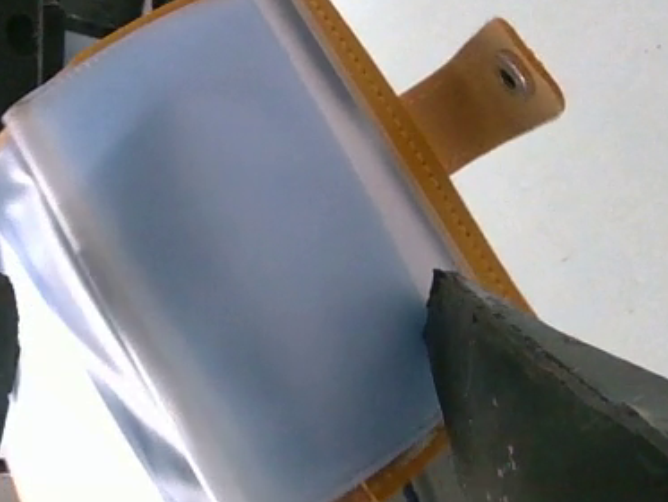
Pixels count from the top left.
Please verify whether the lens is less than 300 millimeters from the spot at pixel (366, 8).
no
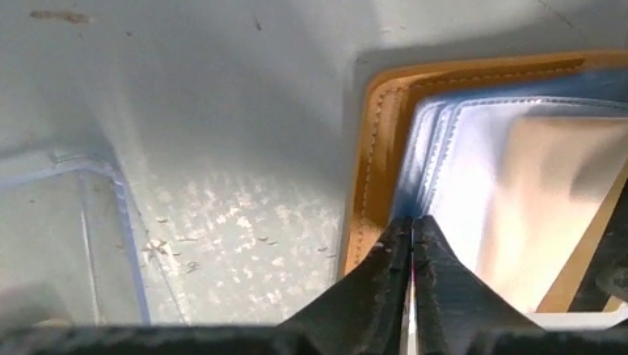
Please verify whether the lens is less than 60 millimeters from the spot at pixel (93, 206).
no
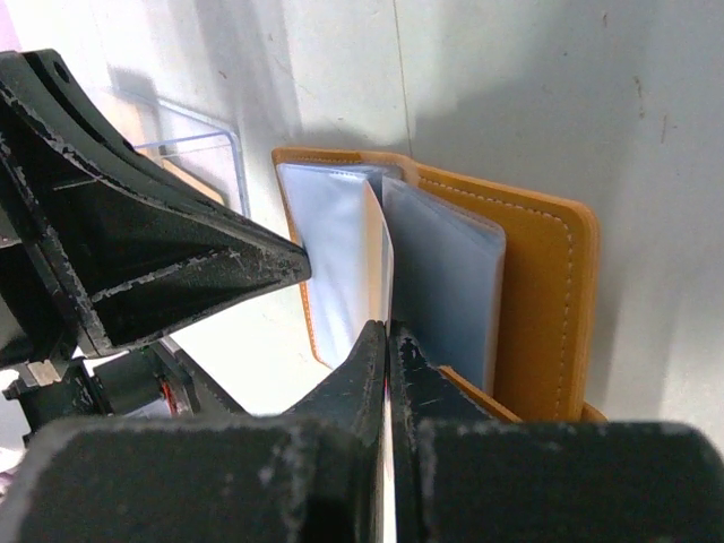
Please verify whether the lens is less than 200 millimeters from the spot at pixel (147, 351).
no
